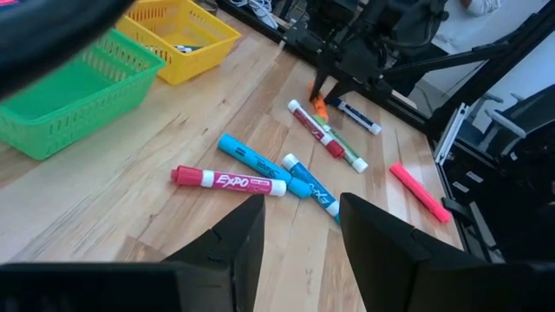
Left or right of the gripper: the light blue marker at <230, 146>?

left

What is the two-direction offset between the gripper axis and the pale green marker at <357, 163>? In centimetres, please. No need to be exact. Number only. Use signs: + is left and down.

-11, 10

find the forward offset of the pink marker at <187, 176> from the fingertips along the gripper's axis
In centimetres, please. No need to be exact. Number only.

15

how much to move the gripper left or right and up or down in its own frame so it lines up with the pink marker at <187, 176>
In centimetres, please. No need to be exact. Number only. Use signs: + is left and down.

10, 5

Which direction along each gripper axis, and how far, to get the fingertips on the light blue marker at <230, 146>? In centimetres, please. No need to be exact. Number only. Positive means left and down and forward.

7, 4, 21

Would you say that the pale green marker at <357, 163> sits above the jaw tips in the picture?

yes

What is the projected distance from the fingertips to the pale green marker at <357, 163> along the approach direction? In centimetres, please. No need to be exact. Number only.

30

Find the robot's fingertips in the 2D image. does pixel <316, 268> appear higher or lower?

lower

